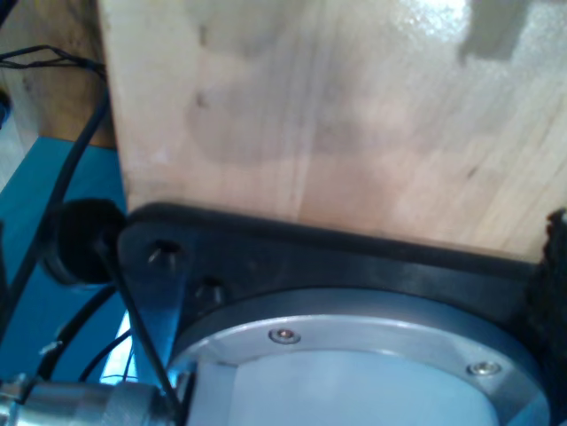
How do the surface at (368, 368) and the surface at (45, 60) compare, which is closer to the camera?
surface at (368, 368)
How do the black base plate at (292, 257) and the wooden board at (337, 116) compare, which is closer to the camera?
wooden board
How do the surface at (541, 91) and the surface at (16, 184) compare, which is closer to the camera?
surface at (541, 91)
